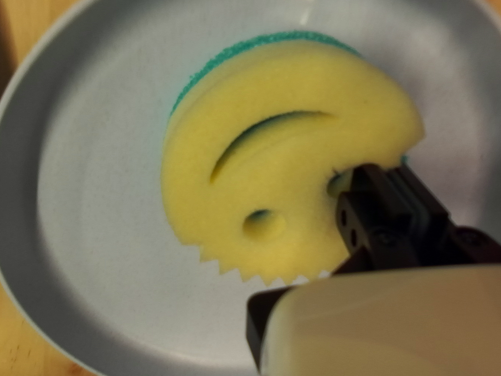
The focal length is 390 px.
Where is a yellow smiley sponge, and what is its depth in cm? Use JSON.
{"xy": [291, 114], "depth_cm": 14.0}
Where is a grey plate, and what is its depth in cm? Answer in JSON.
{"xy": [135, 308], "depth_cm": 22.6}
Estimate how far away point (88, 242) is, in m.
0.200
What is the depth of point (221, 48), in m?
0.155
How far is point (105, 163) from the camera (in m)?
0.178
